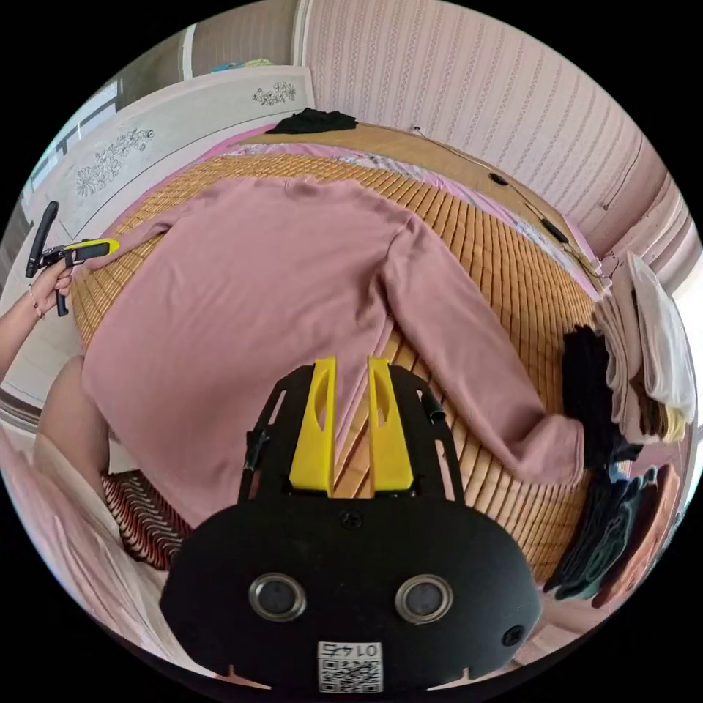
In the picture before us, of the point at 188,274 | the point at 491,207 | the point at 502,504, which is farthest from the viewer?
the point at 491,207

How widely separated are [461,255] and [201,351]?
0.509 metres

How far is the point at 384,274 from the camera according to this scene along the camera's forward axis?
29.4 cm

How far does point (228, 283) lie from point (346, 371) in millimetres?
244

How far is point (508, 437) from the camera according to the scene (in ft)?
0.775

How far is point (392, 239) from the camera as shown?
35.8 centimetres

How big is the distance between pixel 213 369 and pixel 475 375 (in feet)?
1.191

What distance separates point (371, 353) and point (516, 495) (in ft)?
1.030

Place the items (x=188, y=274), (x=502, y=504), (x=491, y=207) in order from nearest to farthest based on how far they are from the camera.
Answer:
(x=502, y=504) → (x=188, y=274) → (x=491, y=207)

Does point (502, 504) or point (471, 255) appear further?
point (471, 255)

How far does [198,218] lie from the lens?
0.361m

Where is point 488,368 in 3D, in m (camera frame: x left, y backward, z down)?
(-0.206, -0.275, 0.015)

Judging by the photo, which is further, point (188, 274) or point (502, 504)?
point (188, 274)

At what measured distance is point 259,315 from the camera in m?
0.276

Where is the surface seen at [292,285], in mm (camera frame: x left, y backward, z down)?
(96, -302, -115)

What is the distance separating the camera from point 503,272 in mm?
377

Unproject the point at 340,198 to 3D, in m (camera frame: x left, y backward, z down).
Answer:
(0.028, -0.374, -0.352)

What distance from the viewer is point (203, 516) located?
17.2 centimetres

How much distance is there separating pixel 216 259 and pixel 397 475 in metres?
0.428

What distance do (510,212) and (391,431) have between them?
0.971 metres

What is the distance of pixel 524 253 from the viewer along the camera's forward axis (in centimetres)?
43.5

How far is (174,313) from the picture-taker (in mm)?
260

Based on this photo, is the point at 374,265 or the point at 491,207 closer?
the point at 374,265
